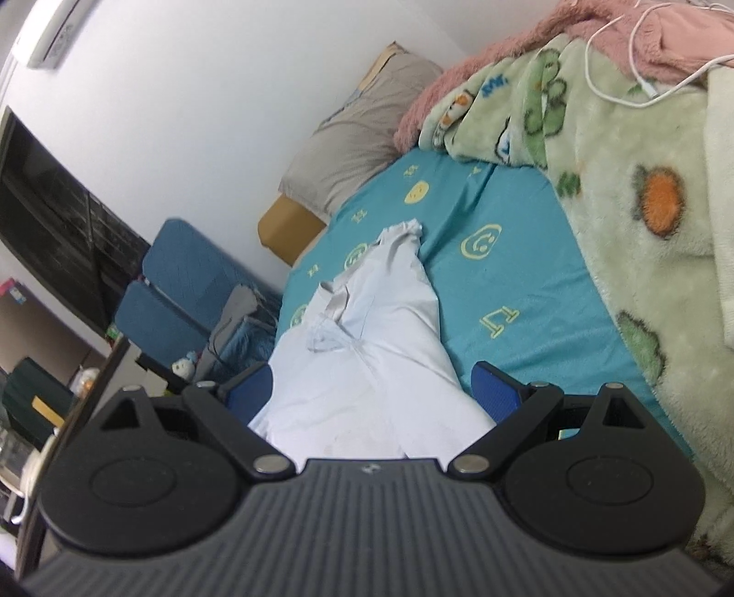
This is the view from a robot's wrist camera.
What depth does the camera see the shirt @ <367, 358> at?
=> 17.8 inches
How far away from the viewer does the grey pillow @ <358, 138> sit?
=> 40.5 inches
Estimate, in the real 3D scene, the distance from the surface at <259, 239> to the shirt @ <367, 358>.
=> 43.3 inches
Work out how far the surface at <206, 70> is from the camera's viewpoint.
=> 40.3 inches
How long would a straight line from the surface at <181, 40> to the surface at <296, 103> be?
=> 23.4 inches
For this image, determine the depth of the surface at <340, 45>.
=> 41.2 inches
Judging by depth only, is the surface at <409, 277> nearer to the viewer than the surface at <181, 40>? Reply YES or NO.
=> YES
